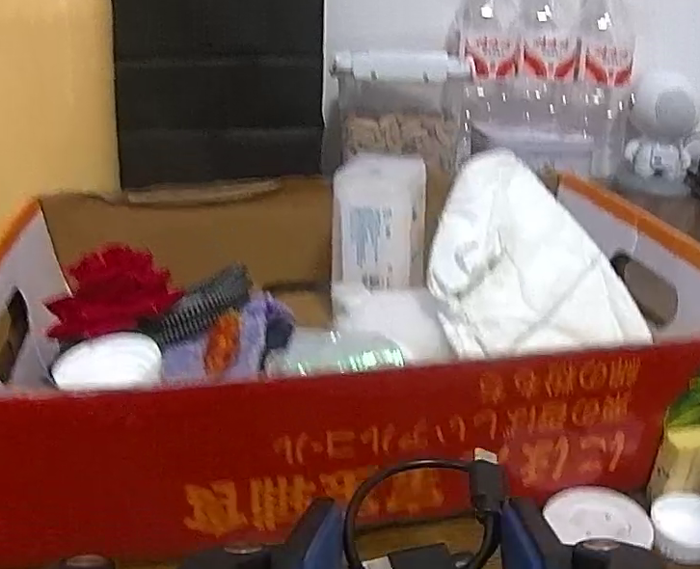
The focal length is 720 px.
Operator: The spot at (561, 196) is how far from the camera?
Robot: 44.2 cm
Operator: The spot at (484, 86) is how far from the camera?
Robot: 67.1 cm
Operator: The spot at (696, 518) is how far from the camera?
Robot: 22.7 cm
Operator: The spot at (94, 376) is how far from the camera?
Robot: 24.5 cm
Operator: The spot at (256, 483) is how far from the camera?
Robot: 21.4 cm
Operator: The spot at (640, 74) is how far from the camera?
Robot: 71.0 cm
